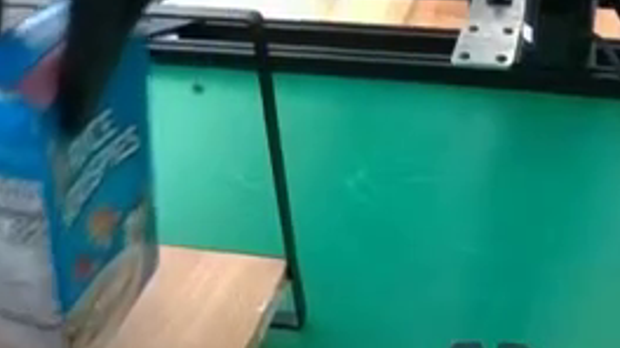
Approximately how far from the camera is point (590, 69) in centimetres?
59.5

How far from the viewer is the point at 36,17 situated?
0.278 metres

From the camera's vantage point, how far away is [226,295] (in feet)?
1.261

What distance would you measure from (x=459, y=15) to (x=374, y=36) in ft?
0.296

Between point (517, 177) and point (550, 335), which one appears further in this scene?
point (517, 177)

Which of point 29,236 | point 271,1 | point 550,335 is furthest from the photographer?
point 271,1

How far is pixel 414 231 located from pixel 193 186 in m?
0.161

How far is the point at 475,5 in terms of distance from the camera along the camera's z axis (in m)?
0.693

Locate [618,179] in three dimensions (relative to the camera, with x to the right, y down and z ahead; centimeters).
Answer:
(21.1, 0.3, 49.9)

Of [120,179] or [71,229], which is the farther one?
[120,179]

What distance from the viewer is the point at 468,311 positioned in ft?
1.362

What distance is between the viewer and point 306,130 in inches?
23.08

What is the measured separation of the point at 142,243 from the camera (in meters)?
0.334

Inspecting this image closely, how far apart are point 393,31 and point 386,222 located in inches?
9.63

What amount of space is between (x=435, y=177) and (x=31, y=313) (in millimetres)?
303

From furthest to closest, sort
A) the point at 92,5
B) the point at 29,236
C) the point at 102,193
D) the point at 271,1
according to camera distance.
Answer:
the point at 271,1
the point at 102,193
the point at 29,236
the point at 92,5

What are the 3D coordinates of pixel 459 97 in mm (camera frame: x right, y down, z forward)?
(120, -61, 605)

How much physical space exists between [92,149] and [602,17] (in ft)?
1.744

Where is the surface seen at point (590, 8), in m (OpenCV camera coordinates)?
(0.219, -0.129, 0.579)

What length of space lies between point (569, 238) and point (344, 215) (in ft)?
0.476

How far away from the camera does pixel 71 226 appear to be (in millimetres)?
274

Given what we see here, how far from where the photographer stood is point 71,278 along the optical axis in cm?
28.4

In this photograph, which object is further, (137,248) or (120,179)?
(137,248)
